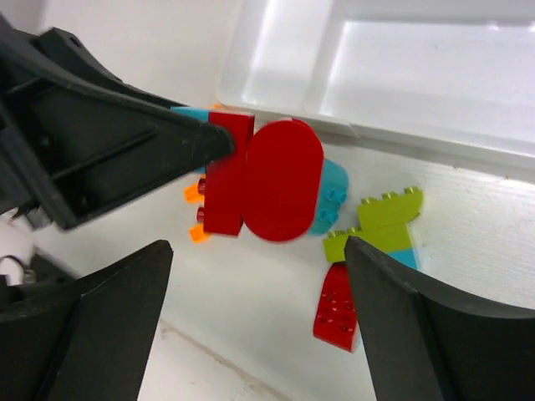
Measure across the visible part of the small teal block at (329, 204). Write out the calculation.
True size ≈ 5.5 cm
Edge pixels: (323, 234), (338, 164)
Size in the image = sqrt((338 - 323)^2 + (234 - 164)^2) = 72 px
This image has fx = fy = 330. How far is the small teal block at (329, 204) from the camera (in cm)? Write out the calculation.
Distance = focal length * true size / size in the image = 330 * 5.5 / 72 = 25.2 cm
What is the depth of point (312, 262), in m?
0.29
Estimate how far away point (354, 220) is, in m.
0.28
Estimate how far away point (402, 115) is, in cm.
26.4
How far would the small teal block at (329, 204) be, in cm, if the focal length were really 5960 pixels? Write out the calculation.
Distance = focal length * true size / size in the image = 5960 * 5.5 / 72 = 455.3 cm
